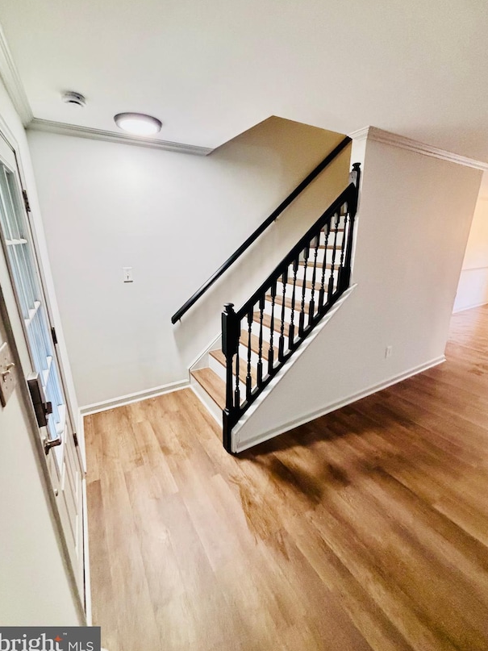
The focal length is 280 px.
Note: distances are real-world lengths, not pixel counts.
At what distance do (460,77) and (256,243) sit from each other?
181 centimetres

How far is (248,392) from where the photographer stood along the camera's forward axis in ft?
6.54

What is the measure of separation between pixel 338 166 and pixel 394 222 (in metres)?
1.19

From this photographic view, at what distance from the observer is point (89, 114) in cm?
166

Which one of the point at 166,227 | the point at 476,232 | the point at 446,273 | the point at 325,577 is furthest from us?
the point at 476,232

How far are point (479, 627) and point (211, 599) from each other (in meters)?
1.07

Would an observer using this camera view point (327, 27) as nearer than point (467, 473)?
Yes

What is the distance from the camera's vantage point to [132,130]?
177 centimetres

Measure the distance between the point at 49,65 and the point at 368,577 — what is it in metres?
2.65

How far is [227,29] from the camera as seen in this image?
3.17 ft

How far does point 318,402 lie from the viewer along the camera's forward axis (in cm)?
237

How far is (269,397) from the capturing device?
2029mm

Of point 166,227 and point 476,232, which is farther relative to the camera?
point 476,232

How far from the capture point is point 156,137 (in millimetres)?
2016

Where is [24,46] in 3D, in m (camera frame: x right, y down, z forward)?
(-0.84, -1.07, 1.06)

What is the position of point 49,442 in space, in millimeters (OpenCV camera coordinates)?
(-627, 376, 919)

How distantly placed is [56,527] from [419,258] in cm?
302

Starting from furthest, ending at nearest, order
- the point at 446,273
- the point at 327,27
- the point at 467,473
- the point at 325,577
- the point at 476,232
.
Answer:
1. the point at 476,232
2. the point at 446,273
3. the point at 467,473
4. the point at 325,577
5. the point at 327,27

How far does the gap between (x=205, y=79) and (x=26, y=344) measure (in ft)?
4.48

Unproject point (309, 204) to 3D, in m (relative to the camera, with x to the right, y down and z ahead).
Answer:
(0.70, -1.31, 2.97)

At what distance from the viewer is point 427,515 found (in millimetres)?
1567

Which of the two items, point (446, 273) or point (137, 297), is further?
point (446, 273)

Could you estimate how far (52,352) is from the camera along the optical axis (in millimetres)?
1501
